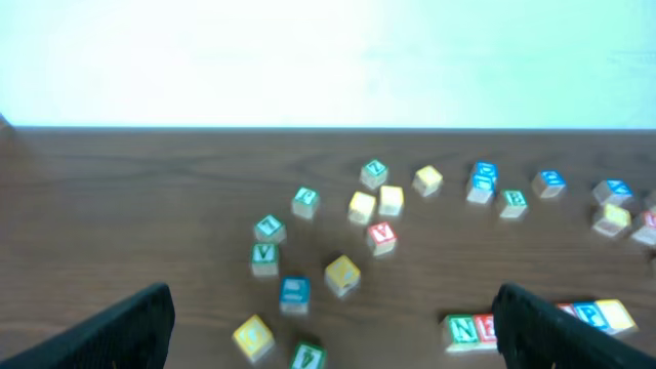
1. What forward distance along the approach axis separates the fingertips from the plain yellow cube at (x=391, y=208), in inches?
About 13.5 inches.
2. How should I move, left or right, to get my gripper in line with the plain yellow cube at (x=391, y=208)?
Right.
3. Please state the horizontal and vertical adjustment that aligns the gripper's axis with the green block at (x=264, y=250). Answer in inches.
3.1 inches to the left and 7.1 inches down.
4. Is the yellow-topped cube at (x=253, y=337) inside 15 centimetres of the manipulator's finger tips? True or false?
False.
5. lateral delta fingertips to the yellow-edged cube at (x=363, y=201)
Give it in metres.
0.046 metres to the right.
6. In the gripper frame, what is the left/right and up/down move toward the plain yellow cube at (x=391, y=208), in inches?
3.4 inches to the right and 6.6 inches down.
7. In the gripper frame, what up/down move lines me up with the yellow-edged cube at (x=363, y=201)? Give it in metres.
0.154 metres down.
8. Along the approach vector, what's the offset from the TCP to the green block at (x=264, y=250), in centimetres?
About 26.0 centimetres.
